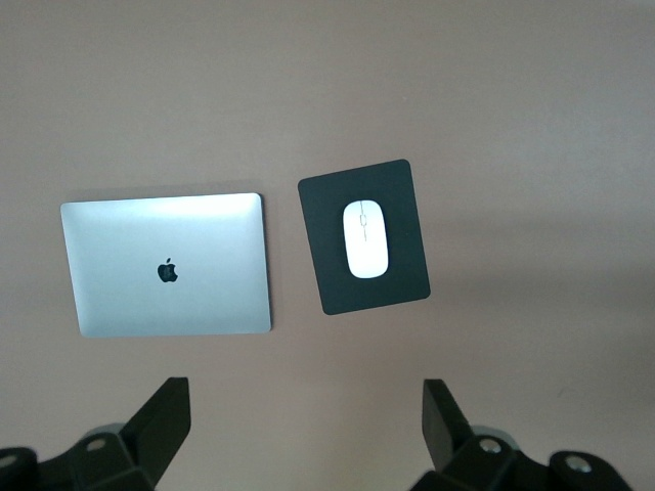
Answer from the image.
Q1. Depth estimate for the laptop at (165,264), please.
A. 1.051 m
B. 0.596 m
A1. B.

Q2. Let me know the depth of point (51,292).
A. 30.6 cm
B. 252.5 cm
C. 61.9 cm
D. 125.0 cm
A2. C.

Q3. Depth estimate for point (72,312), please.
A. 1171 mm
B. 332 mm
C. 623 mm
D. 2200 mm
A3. C.

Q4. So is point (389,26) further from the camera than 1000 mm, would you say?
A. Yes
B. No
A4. B.

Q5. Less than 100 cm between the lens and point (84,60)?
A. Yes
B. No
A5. A.

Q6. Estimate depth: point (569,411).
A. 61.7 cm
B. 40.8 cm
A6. A.

